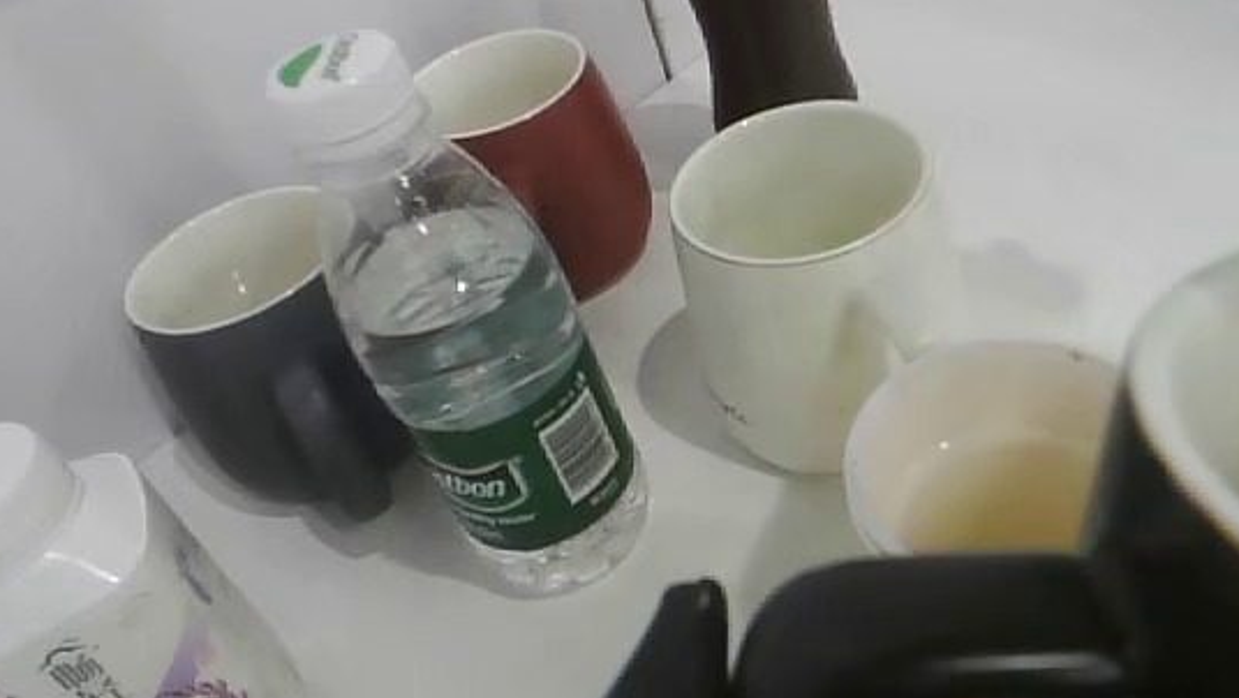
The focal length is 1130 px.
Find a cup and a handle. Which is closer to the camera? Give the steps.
Cup: pixel (572, 181), depth ≈ 43.0 cm
Handle: pixel (345, 470), depth ≈ 35.0 cm
Depths: 35.0 < 43.0
Answer: handle
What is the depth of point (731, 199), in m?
0.371
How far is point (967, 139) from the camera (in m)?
0.480
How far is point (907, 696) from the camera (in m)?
0.089
